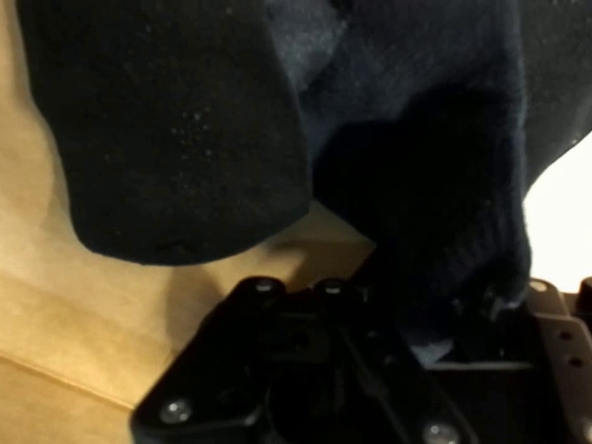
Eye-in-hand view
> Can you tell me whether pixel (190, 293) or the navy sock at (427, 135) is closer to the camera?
the navy sock at (427, 135)
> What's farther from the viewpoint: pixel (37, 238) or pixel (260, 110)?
pixel (37, 238)
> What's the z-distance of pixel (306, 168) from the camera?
14.1 centimetres
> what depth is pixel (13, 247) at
16.9 centimetres
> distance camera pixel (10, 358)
18.7 centimetres
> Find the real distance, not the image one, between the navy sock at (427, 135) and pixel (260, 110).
4.9 centimetres
